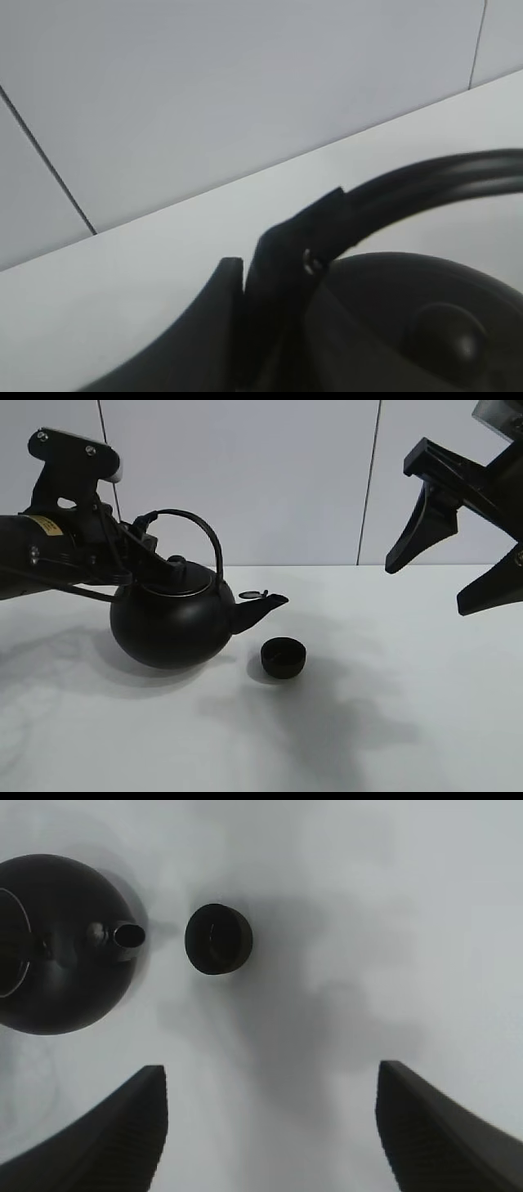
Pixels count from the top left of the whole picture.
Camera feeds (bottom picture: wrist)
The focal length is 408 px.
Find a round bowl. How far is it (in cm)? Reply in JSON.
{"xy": [218, 939], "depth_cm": 30.1}
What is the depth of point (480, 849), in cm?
23.9
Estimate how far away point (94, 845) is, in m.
0.38
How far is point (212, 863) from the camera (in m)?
0.32
